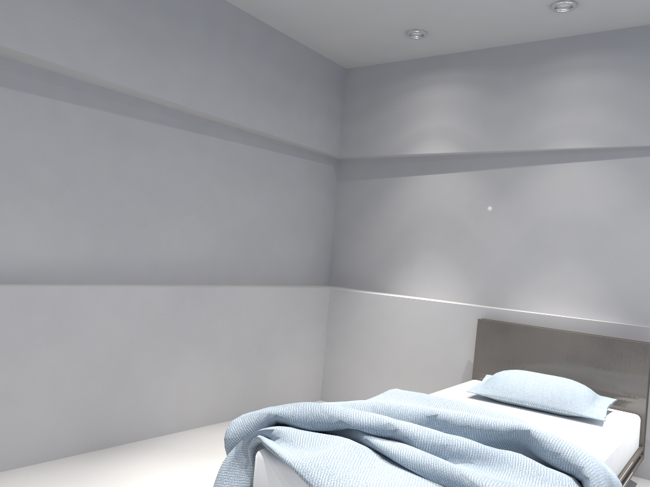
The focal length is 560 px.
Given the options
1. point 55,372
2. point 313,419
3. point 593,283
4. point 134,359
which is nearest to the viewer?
point 313,419

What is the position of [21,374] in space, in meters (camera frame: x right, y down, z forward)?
(-1.49, 0.64, 2.76)

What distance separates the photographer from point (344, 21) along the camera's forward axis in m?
3.79

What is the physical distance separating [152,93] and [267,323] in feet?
5.70

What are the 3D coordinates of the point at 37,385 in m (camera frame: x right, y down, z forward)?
(-1.44, 0.71, 2.82)

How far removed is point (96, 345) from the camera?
3046 millimetres

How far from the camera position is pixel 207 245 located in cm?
378

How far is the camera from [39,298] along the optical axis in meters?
2.81

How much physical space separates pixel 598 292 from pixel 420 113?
1.82m

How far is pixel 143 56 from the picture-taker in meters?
3.15

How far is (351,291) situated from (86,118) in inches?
90.1

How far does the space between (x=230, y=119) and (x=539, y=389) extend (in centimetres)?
250

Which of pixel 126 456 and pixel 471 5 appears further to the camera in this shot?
pixel 471 5

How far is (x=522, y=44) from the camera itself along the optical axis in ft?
12.8

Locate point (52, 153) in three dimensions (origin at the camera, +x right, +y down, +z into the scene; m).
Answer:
(-1.42, -0.47, 2.92)

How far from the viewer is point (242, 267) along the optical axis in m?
4.05

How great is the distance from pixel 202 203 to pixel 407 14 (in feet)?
5.92

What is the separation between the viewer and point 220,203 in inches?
152

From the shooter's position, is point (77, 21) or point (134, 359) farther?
point (134, 359)

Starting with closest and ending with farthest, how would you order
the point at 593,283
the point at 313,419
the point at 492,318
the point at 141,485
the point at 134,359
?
the point at 313,419
the point at 141,485
the point at 134,359
the point at 593,283
the point at 492,318

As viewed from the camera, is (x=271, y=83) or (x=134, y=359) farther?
(x=271, y=83)

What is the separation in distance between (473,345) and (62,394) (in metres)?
2.59

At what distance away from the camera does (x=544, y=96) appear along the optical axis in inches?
150
